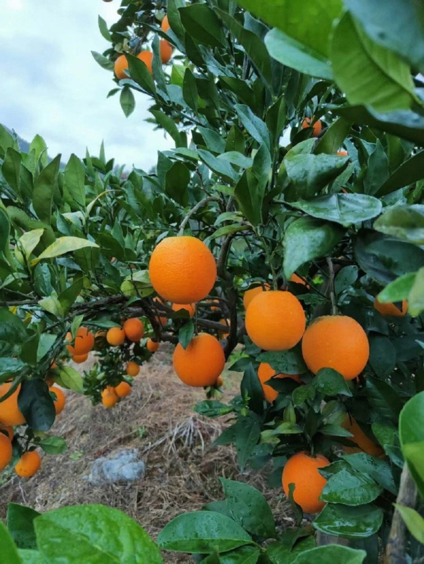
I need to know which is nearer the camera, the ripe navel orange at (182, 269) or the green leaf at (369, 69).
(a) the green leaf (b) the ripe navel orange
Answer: a
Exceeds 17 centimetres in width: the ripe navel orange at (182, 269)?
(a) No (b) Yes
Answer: a
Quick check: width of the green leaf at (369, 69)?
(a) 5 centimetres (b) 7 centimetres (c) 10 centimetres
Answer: a
